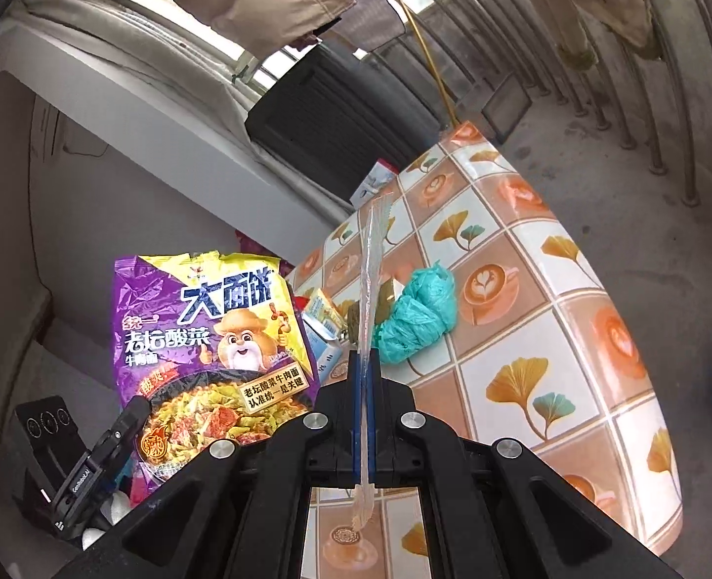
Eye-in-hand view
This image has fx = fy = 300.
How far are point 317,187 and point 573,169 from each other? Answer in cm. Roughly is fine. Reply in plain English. The distance is about 99 centimetres.
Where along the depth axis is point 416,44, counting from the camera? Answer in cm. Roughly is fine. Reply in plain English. Roughly 120 centimetres from the viewpoint.
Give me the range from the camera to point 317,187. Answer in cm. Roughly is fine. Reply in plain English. Approximately 120 centimetres.
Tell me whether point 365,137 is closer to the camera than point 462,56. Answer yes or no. Yes
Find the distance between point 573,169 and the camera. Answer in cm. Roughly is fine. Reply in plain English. Looks like 76 centimetres.
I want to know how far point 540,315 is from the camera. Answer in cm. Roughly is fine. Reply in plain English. The depth is 21 centimetres.
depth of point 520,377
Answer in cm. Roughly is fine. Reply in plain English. Around 20 centimetres.
